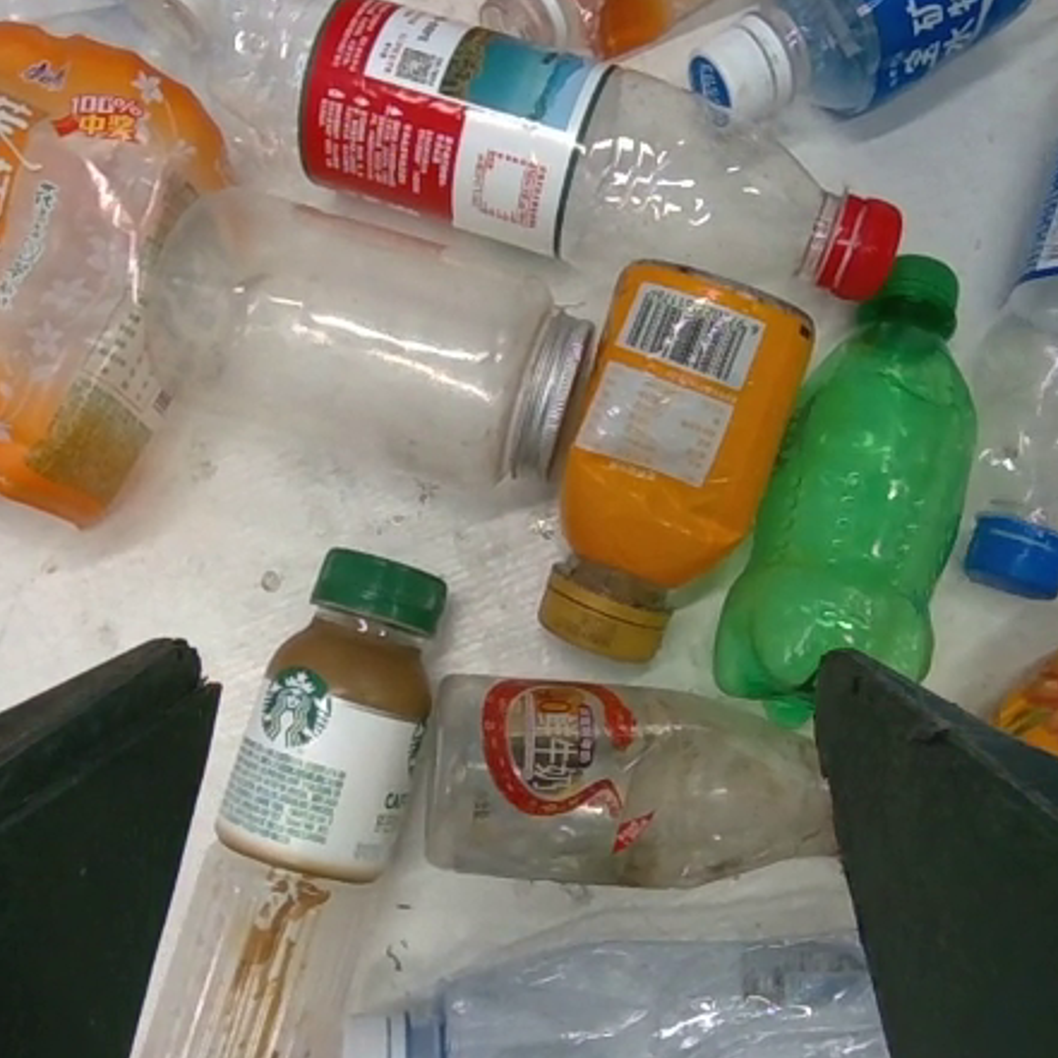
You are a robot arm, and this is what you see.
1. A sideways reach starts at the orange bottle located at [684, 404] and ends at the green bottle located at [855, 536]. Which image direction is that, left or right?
right
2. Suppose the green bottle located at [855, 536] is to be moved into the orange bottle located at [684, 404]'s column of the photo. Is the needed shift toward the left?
yes
